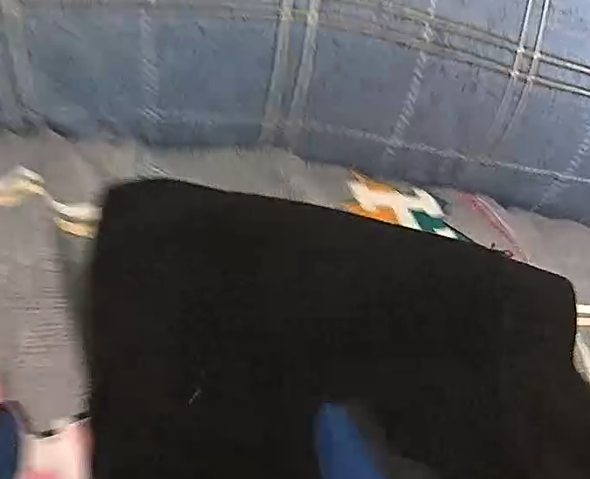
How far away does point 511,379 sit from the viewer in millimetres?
254

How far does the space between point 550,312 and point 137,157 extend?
0.26 meters

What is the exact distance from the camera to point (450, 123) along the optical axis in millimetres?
373

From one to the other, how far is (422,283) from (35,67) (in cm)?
25.1

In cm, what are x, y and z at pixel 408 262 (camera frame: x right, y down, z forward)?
(5.5, 1.1, 25.8)

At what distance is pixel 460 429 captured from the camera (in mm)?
232

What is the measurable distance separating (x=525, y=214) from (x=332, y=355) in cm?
27.1

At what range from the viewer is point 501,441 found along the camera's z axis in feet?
0.77

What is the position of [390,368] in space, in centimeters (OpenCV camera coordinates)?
(4.5, 5.7, 23.7)

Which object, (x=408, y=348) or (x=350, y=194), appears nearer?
(x=408, y=348)

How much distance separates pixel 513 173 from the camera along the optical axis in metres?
0.41

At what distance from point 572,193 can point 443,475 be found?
0.31 meters

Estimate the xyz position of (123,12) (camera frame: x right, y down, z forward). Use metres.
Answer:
(-0.094, -0.133, 0.283)

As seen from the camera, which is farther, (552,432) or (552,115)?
(552,115)

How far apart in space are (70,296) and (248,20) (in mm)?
190

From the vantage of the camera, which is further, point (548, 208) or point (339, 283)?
point (548, 208)

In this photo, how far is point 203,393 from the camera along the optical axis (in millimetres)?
209

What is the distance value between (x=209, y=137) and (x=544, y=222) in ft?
0.92

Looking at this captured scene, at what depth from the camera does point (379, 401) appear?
22.7 centimetres

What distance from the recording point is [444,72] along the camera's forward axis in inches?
13.63

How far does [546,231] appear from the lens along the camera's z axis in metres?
0.41
